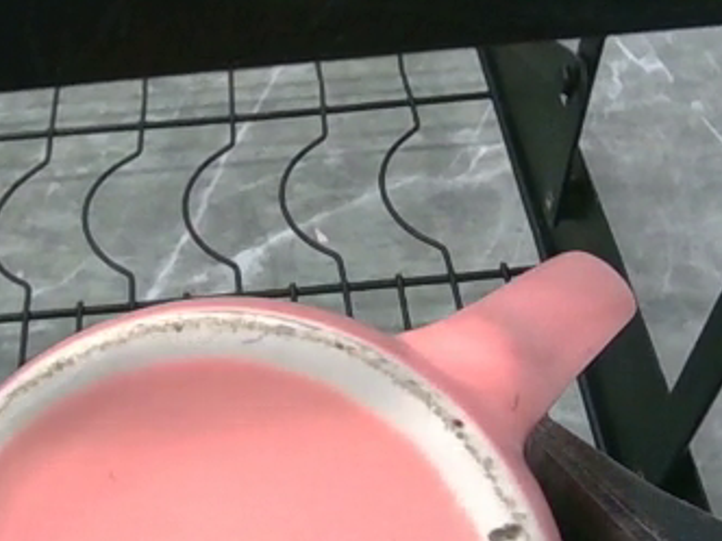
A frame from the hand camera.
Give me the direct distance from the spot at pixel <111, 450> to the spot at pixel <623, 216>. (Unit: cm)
Close to 30.7 cm.

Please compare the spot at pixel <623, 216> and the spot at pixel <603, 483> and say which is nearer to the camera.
Pretty sure it's the spot at pixel <603, 483>.

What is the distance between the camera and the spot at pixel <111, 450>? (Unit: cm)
Roughly 9.2 cm from the viewpoint.

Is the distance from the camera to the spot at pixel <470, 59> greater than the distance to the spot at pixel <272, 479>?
Yes

